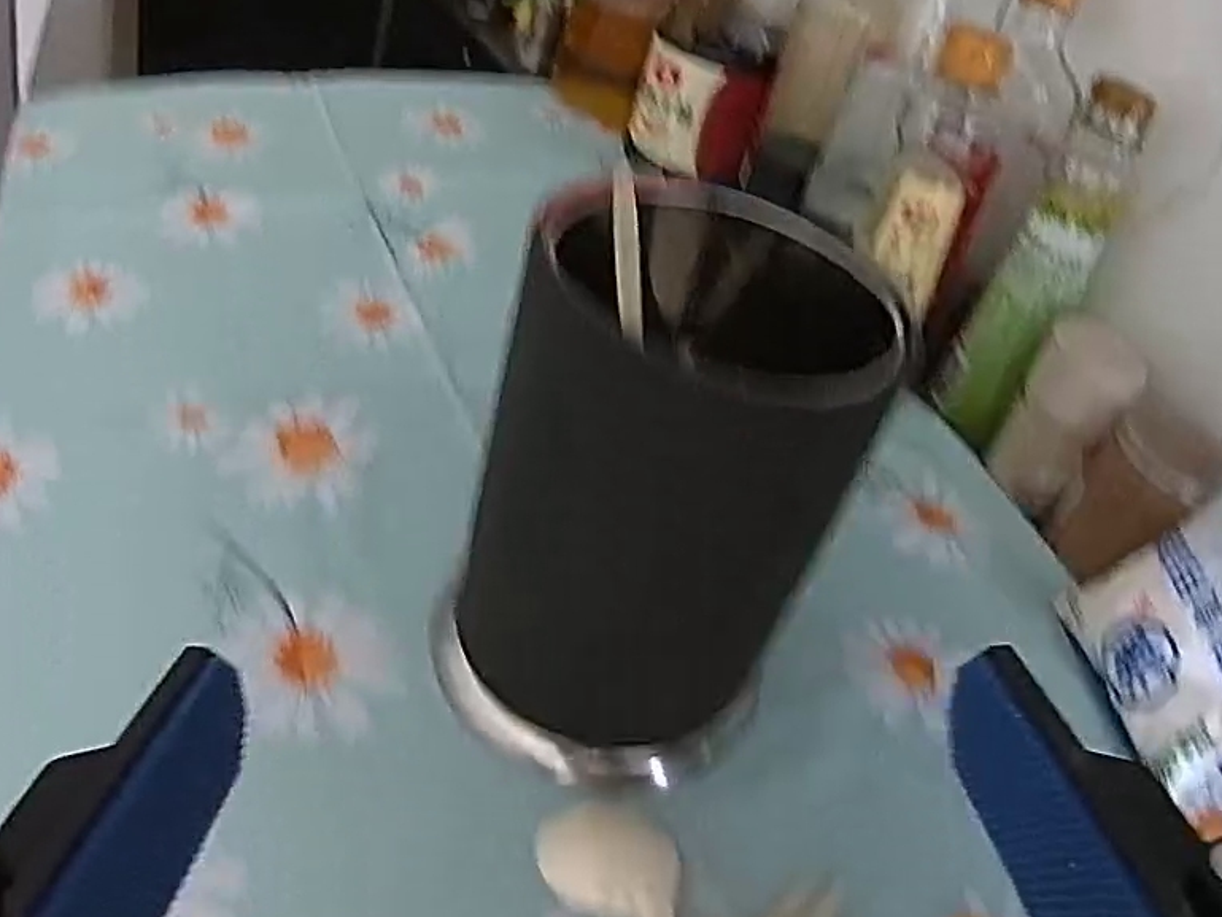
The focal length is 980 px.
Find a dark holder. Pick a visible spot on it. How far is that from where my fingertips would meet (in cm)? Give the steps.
Where the fingertips would meet: at (603, 654), depth ≈ 13.1 cm
Dark holder: at (680, 498), depth ≈ 23.3 cm
Forward = object depth − fingertip depth = 23.3 − 13.1 = 10.2 cm
Right of the fingertips ≈ 1.8 cm
Down from the fingertips ≈ -1.1 cm
Total distance = √(forward² + right² + down²) = √(10.2² + 1.8² + (-1.1)²) = 10.4 cm
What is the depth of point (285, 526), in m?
0.357
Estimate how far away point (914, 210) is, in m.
0.452
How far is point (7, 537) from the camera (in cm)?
31.6
